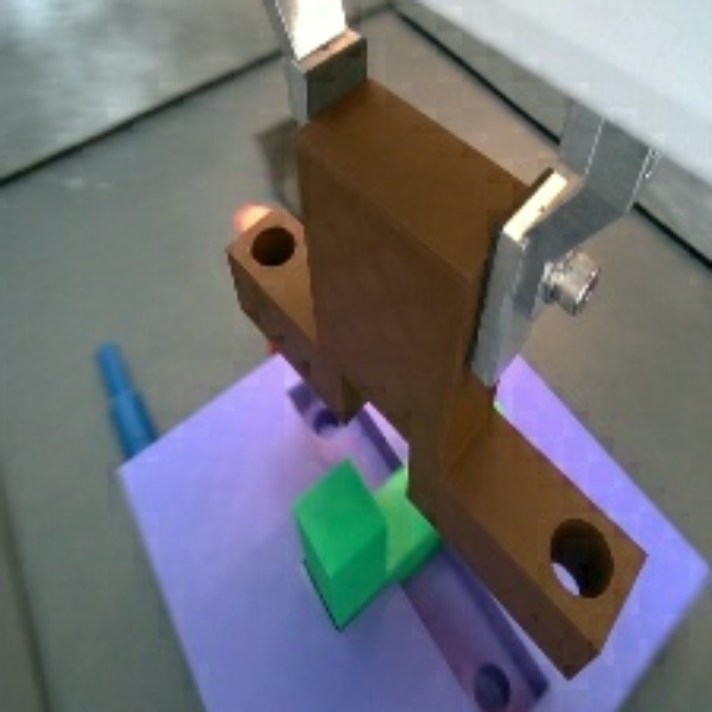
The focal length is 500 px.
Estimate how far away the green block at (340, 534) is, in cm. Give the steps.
True span ≈ 5.2 cm
Opposite edges: (316, 489), (373, 594)
Span in the image = √((373 − 316)² + (594 − 489)²) = 119 px
Depth = focal length × true span / span in the image = 500 × 5.2 / 119 = 21.8 cm
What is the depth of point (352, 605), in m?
0.23
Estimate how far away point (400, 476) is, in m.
0.27
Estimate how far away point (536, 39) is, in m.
0.07
